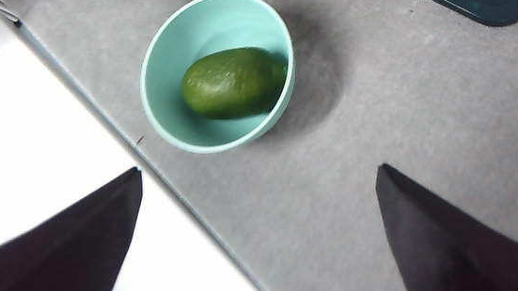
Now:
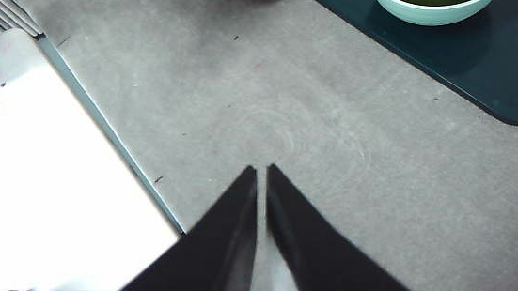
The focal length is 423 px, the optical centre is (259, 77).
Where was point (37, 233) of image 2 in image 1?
[37, 207]
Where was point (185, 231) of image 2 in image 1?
[173, 186]
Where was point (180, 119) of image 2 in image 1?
hidden
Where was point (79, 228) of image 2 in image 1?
[74, 197]
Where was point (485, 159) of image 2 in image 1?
[467, 69]
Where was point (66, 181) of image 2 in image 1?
[54, 154]
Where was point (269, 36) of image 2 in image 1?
out of view
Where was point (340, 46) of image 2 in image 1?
out of view
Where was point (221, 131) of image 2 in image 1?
hidden
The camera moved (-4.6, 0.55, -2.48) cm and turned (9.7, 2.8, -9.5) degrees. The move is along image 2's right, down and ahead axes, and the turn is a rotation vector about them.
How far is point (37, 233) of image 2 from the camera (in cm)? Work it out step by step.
Same point in image 1: (37, 207)
Lens distortion: small
Corrected for the turn = (37, 207) rotated by (-9.7, -2.8, 9.5) degrees = (-32, 250)
Disparity in x = -32 − 37 = -69 px
Pixels from centre = -32 − 259 = -291 px
Depth = (focal length × move right − pixels from centre × move ahead) ÷ disparity = (423 × (-4.6) − (-291) × (-2.48)) ÷ (-69) = (-1945.8 − 721.68) ÷ (-69) = -2667.48 ÷ (-69) = 38.7 cm
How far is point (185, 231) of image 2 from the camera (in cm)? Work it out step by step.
Same point in image 1: (173, 186)
Lens distortion: small
Corrected for the turn = (173, 186) rotated by (-9.7, -2.8, 9.5) degrees = (121, 249)
Disparity in x = 121 − 185 = -64 px
Pixels from centre = 121 − 259 = -138 px
Depth = (focal length × move right − pixels from centre × move ahead) ÷ disparity = (423 × (-4.6) − (-138) × (-2.48)) ÷ (-64) = (-1945.8 − 342.24) ÷ (-64) = -2288.04 ÷ (-64) = 35.8 cm
